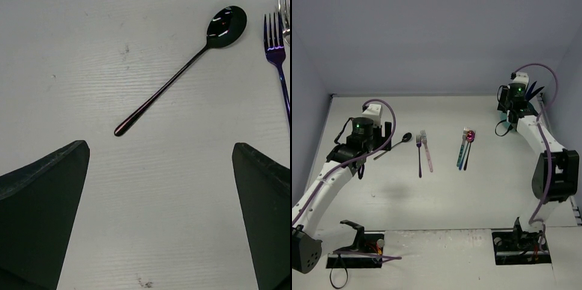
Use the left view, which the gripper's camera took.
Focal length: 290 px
**Question:** From the jaws, how far left or right is the black spoon at (189,65) (meters)? Round it. Use signs: + is right.
**Answer:** 0.03

**Question:** what's the forward distance to the dark blue fork at (283,91) from the fingertips along the gripper's axis
Answer in meters. Round it.
**Answer:** 0.16

**Question:** How far left/right must the TCP travel to sit in line with the dark blue fork at (283,91) (meters)? Round it. Count right as positive.
**Answer:** 0.14

